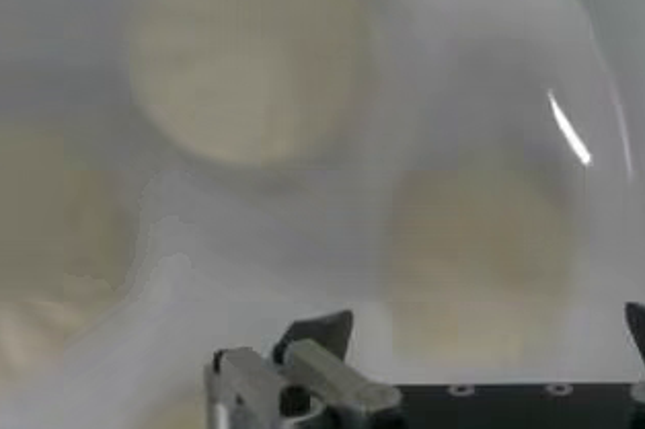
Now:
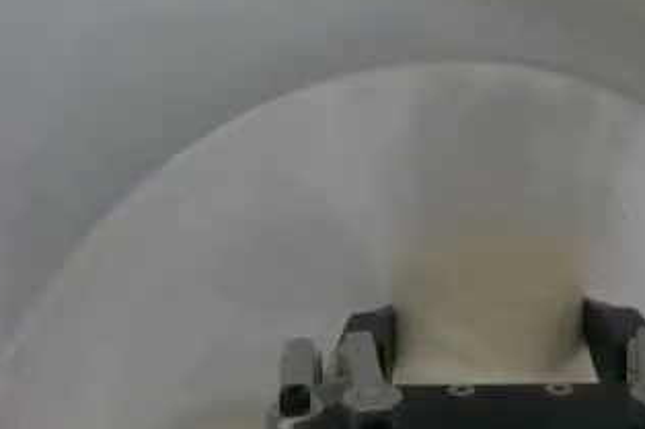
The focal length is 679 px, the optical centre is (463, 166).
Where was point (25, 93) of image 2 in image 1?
out of view
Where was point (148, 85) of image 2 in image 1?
out of view
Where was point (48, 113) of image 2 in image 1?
out of view
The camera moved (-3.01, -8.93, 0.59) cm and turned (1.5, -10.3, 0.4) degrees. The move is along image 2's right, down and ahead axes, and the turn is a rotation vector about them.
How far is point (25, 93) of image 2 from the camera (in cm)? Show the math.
In image 1: out of view, so can't triangulate
Depth ≈ 21.3 cm
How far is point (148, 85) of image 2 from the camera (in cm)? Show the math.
In image 1: out of view, so can't triangulate
Depth ≈ 22.2 cm
